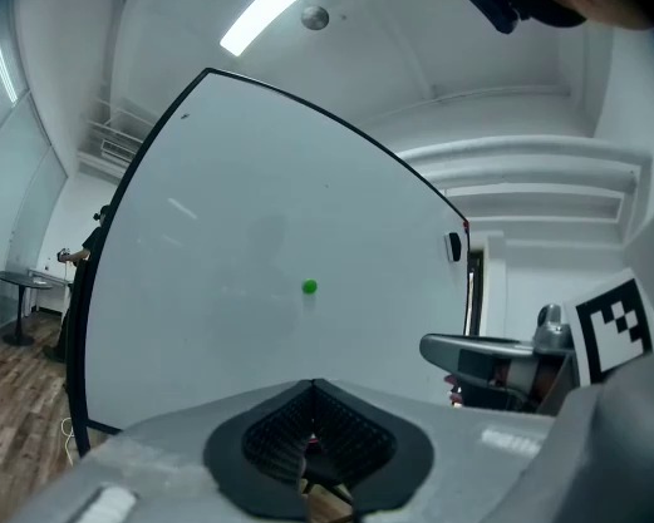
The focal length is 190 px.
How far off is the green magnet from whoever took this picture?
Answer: 39.4 cm
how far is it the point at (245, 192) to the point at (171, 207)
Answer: 14.8 cm
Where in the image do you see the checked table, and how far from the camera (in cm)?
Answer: checked table not visible
